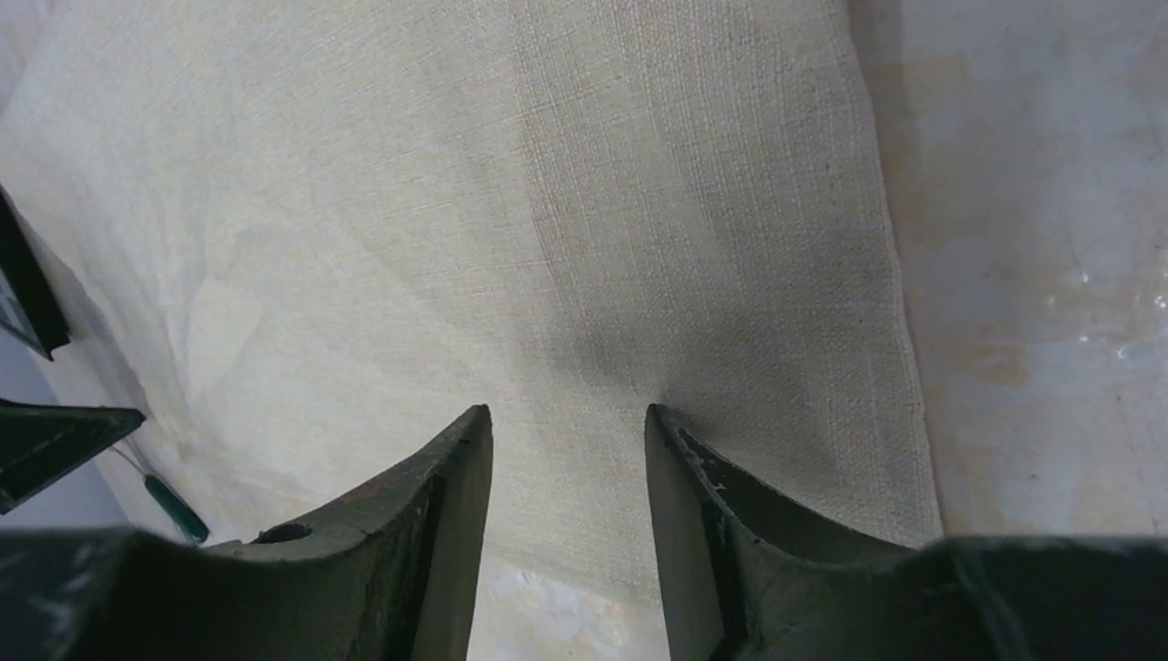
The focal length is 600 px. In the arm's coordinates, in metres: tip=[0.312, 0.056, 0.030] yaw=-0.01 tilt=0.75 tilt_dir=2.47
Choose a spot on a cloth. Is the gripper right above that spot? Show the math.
Cloth: pixel (395, 212)
Where the gripper would land: (606, 388)
Error right in the picture ≈ -0.078 m
Error up in the picture ≈ 0.036 m
Picture right, in the arm's axes = (cos(yaw), sin(yaw)) = (cos(-0.01), sin(-0.01)) = (1.000, -0.010)
Picture up, in the arm's axes = (-sin(yaw), cos(yaw)) = (0.010, 1.000)
Move = error right × picture right + error up × picture up = -0.078 × (1.000, -0.010) + 0.036 × (0.010, 1.000) = (-0.078, 0.037) m
Target = tip + move = (0.312, 0.056) + (-0.078, 0.037) = (0.234, 0.093) m
Length of the move = √((-0.078)² + 0.037²) = 0.086 m
Lined up (within 0.02 m)? 0.086 ≥ 0.02, so no
